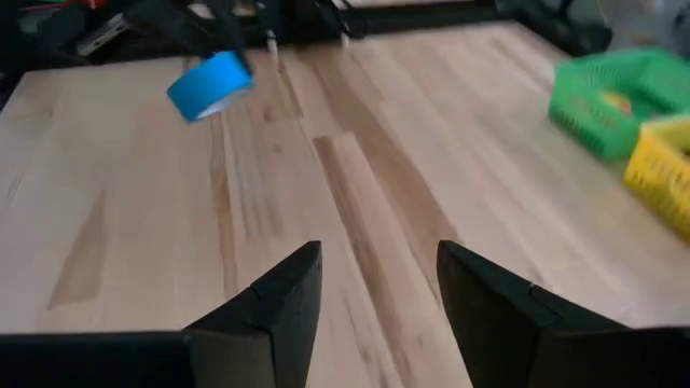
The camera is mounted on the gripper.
Give the blue tape roll's location relative to the fingertip point as (x, y, z) in metres; axes follow the camera with x right, y down, z forward.
(-0.117, -0.094, 0.142)
